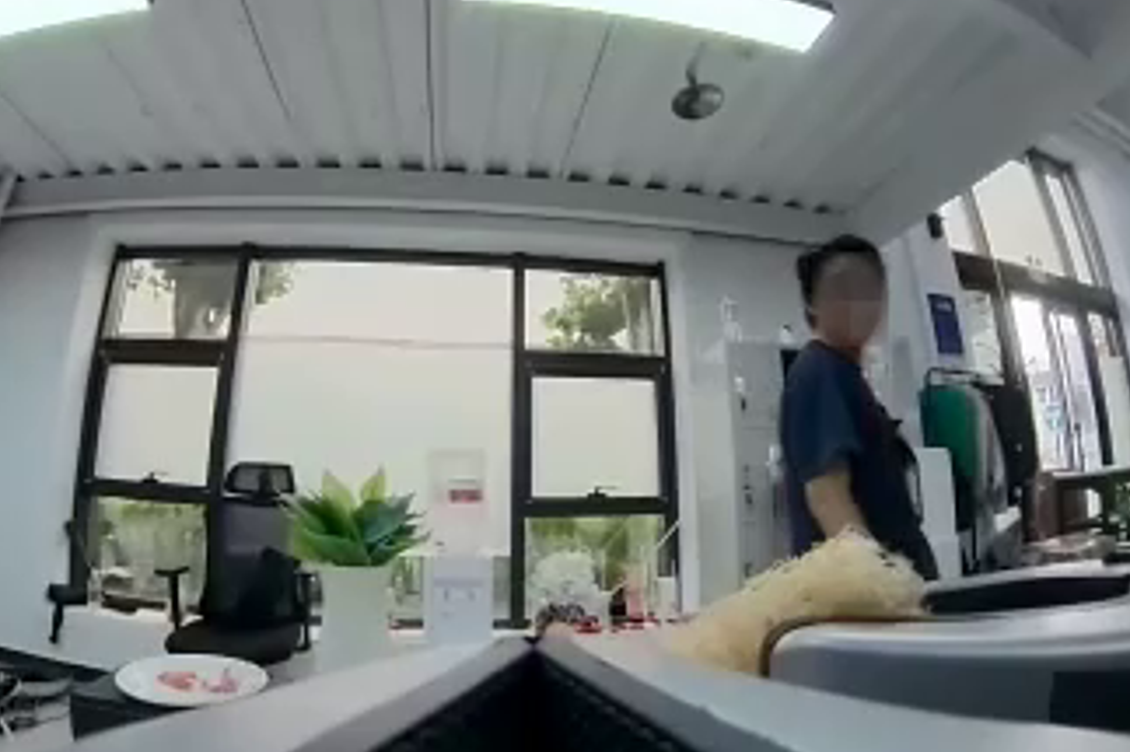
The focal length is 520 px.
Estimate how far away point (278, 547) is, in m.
2.214
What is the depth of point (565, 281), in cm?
327.3
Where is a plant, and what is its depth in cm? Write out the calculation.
Position in the image: (341, 526)
Endpoints: (296, 523), (412, 515)
Apparent size = sqrt((412 - 296)^2 + (523 - 515)^2) = 116 px
True size ≈ 11.7 cm
Distance = focal length * true size / apparent size = 520 * 11.7 / 116 = 52.4 cm
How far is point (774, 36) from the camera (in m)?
1.480
